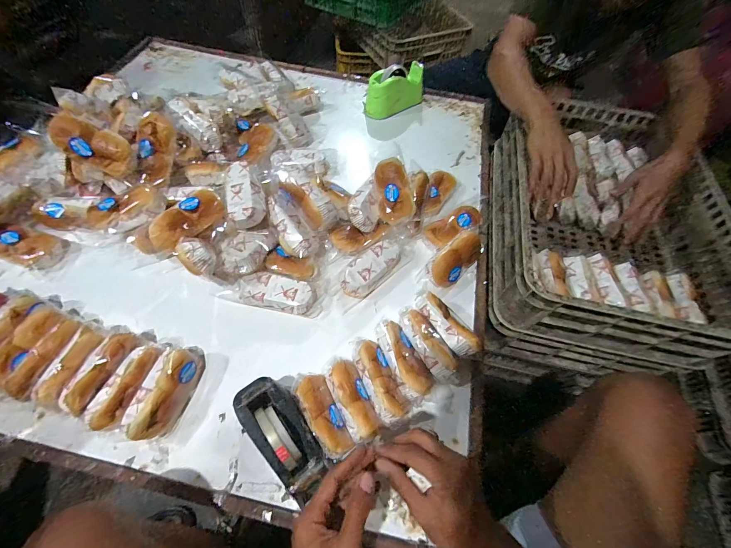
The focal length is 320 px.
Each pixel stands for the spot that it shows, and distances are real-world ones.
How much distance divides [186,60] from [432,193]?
0.967 meters

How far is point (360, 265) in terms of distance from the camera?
0.648 metres

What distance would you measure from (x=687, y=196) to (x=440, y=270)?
0.593 m

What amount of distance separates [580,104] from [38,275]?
1.267 m

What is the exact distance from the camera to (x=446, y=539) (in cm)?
31.7

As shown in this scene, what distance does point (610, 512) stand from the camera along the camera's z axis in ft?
1.242

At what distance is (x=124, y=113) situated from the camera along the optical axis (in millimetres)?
669

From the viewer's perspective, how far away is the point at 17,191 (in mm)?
661

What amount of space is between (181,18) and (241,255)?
1.305 meters

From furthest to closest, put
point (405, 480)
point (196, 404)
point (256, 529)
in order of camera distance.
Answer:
point (196, 404) → point (256, 529) → point (405, 480)

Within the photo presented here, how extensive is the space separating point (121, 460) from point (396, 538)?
0.440 m

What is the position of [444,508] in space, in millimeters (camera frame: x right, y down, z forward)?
(78, 232, 321)

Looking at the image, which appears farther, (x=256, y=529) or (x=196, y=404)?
(x=196, y=404)

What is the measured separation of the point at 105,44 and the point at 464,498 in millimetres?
1785

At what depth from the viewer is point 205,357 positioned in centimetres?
60.0

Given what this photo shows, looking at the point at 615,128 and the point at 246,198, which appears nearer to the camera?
the point at 246,198

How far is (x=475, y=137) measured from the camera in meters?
0.947

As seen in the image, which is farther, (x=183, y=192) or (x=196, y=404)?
(x=183, y=192)

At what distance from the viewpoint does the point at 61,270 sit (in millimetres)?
661

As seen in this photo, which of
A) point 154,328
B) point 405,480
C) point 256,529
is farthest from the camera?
point 154,328

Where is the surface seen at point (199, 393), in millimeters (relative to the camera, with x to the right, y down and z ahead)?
(-292, 211, 569)

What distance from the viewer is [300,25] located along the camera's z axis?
1.390m

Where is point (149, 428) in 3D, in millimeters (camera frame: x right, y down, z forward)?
(-329, 236, 494)
